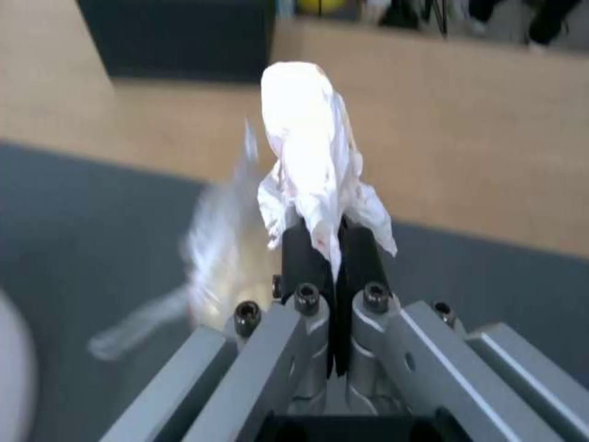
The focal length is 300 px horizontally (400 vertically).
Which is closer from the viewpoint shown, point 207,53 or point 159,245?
point 159,245

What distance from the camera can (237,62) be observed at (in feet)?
1.18

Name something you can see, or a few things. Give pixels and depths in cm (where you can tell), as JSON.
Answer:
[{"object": "crumpled white tissue", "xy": [316, 154], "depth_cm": 11.8}, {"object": "knotted clear bag", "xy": [221, 251]}]

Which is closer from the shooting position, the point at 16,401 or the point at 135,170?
the point at 16,401

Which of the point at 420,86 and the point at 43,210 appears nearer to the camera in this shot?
the point at 43,210

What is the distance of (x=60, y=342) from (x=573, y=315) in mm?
433

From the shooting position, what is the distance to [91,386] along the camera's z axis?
8.90 inches

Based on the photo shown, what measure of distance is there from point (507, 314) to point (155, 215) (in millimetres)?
333

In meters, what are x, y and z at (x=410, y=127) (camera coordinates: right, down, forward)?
(0.142, -0.088, 0.368)

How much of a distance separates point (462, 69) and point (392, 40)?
0.344 ft

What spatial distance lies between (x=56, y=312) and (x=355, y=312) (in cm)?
27.4

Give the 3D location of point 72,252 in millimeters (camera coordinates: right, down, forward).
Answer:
(-208, 20, 278)

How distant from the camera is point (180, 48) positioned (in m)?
0.35

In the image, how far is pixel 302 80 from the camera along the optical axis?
12.6 centimetres

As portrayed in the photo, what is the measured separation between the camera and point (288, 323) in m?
0.08

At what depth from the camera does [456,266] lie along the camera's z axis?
279mm

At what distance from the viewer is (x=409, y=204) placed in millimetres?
313

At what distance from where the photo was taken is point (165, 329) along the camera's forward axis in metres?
0.25
